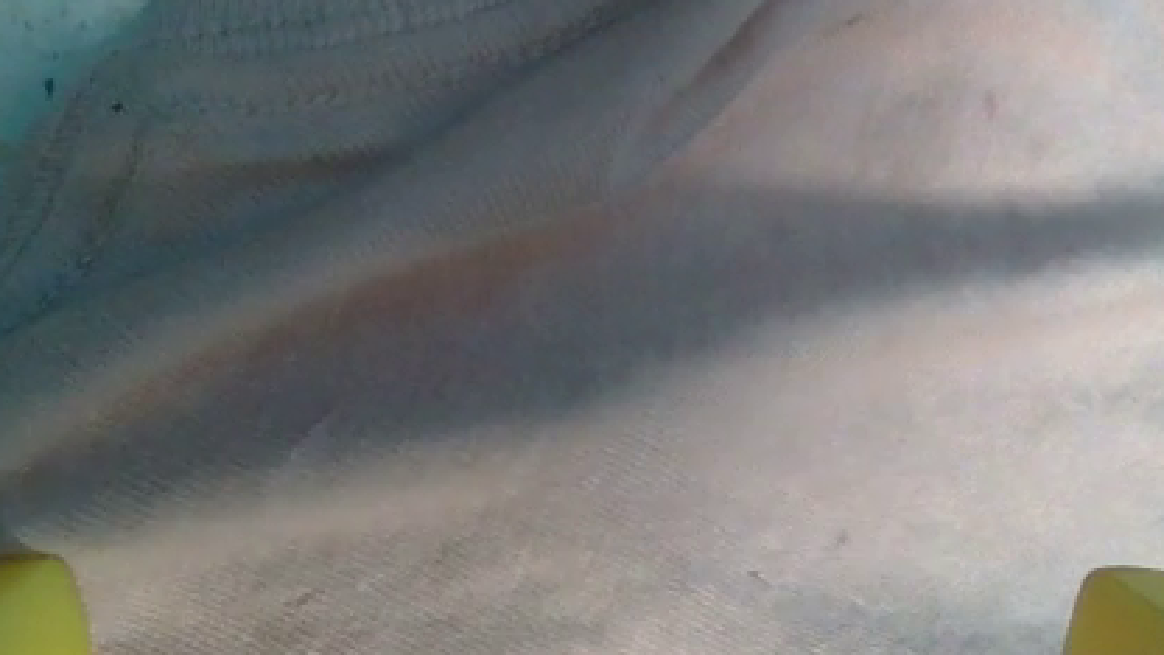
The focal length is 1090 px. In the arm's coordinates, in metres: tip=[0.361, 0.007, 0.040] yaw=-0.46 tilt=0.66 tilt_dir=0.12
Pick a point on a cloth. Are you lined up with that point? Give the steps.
Cloth: at (577, 412)
Spot straight below the gripper: (430, 514)
Gap right in the image: about 0.018 m
Gap up in the image: about 0.009 m
Image right, in the arm's axes = (cos(yaw), sin(yaw)) = (cos(-0.46), sin(-0.46)) = (0.896, -0.444)
Image up, in the arm's axes = (-sin(yaw), cos(yaw)) = (0.444, 0.896)
Move = gap right * image right + gap up * image up = 0.018 * (0.896, -0.444) + 0.009 * (0.444, 0.896) = (0.020, 0.000) m
Target = tip + move = (0.361, 0.007) + (0.020, 0.000) = (0.381, 0.007) m
Length of the move = sqrt(0.020^2 + 0.000^2) = 0.02000 m
Lined up (within 0.02 m)? 0.02000 >= 0.02, so no
